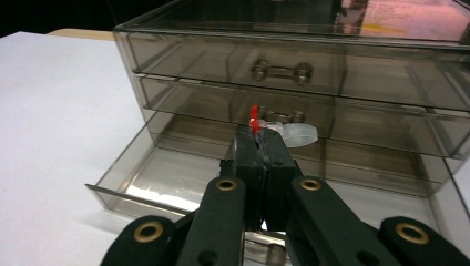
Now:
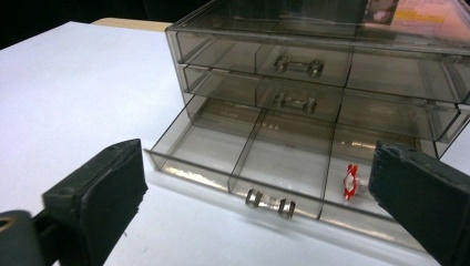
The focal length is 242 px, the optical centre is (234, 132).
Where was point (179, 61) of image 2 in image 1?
[134, 70]
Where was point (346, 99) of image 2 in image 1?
[339, 110]
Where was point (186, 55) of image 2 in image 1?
[144, 64]
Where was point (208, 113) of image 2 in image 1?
[176, 132]
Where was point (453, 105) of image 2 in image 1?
[466, 114]
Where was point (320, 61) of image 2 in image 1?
[308, 65]
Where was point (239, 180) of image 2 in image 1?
hidden
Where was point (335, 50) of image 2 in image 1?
[325, 51]
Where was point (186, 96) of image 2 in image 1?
[147, 113]
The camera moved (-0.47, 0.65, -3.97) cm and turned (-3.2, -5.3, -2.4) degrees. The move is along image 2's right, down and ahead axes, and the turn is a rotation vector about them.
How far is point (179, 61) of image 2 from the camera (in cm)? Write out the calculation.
Same point in image 1: (134, 70)
Lens distortion: small
Without the rotation = (134, 70) rotated by (3.2, 5.3, 2.4) degrees = (161, 54)
Shift in x = 161 - 179 = -18 px
Pixels from centre = 161 - 234 = -73 px
Depth = (focal length * move right - pixels from centre * move ahead) / shift = (242 * (-0.47) - (-73) * (-3.97)) / (-18) = (-113.74 - 289.81) / (-18) = -403.55 / (-18) = 22.4 cm
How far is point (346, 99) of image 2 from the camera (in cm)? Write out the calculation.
Same point in image 1: (339, 110)
Lens distortion: small
Without the rotation = (339, 110) rotated by (3.2, 5.3, 2.4) degrees = (369, 100)
Shift in x = 369 - 346 = 23 px
Pixels from centre = 369 - 234 = 135 px
Depth = (focal length * move right - pixels from centre * move ahead) / shift = (242 * (-0.47) - 135 * (-3.97)) / 23 = (-113.74 - (-535.95)) / 23 = 422.21 / 23 = 18.4 cm
